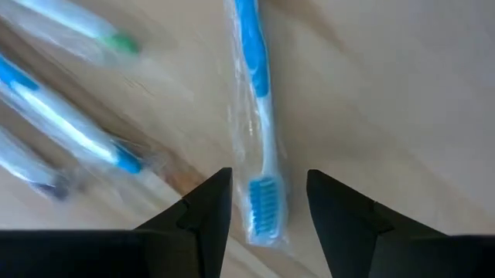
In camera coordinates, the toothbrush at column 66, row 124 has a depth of 122 millimetres.
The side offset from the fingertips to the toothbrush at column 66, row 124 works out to 100 millimetres to the left.
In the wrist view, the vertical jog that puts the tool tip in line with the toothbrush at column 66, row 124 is 21 millimetres up.
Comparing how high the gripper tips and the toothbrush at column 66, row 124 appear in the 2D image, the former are lower.
